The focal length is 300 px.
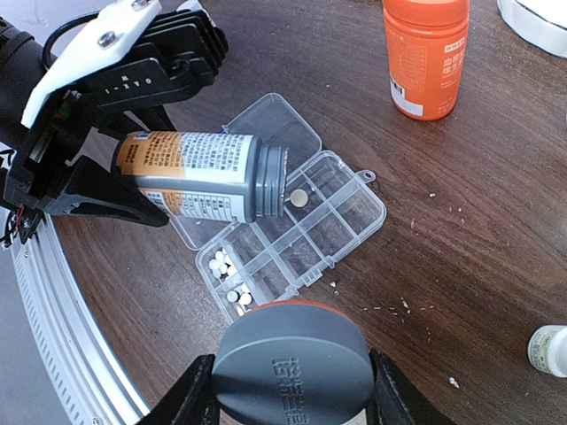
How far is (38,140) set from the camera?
99mm

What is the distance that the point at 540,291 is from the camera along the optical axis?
5.61 inches

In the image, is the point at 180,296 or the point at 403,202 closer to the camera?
the point at 403,202

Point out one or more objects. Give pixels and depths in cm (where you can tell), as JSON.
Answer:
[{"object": "round grey plastic cap", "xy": [292, 359], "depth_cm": 7.4}, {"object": "clear plastic rectangular organizer", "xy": [359, 208]}, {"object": "small white bottle", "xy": [549, 350]}, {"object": "orange plastic bottle", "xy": [425, 57], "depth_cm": 14.8}, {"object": "metal rail", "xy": [53, 336], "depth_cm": 26.2}]

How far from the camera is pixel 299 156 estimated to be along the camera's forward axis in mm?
231

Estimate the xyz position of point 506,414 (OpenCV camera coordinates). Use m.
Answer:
(0.139, 0.130, 0.124)

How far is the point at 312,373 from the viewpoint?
0.075 m

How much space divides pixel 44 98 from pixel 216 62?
73mm

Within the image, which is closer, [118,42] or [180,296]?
[118,42]

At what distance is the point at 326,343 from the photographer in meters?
0.073

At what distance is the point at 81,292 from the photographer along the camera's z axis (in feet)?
0.875

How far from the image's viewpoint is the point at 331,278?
0.635 feet

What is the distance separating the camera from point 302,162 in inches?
8.99

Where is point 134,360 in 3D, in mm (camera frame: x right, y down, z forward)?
(-136, 134, 220)

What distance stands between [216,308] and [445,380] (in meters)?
0.167

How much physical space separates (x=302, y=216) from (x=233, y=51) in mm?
222

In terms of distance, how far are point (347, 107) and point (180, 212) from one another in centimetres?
15.4

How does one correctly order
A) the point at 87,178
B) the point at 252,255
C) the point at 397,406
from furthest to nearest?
the point at 252,255
the point at 87,178
the point at 397,406
